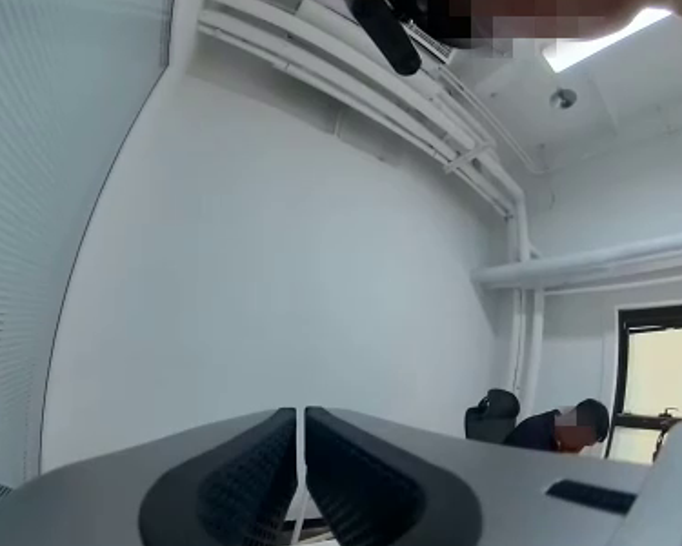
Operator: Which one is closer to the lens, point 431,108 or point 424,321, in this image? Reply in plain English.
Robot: In the depth comparison of point 431,108 and point 424,321, the closer one is point 431,108.
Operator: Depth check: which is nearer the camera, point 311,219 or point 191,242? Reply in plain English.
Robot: Comparing point 311,219 with point 191,242, the nearer to the camera is point 191,242.
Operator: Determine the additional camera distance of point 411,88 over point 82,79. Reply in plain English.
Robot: Along the depth axis, point 411,88 lies beyond point 82,79 by 3.4ft.
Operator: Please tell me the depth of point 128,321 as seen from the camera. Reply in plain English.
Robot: The camera sees point 128,321 at a depth of 3.1ft.
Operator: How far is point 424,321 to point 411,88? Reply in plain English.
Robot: The straight-line distance between point 424,321 and point 411,88 is 5.0ft.
